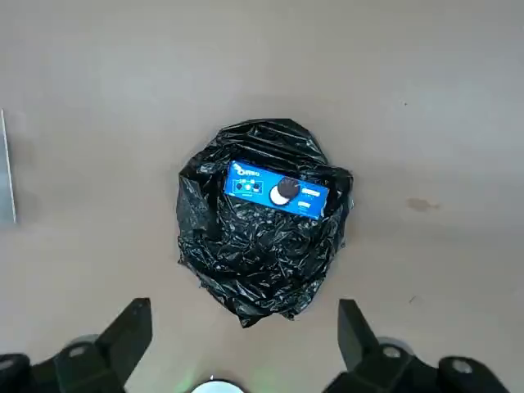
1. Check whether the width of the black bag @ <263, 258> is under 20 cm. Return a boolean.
False
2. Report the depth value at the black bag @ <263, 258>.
64.6 cm.
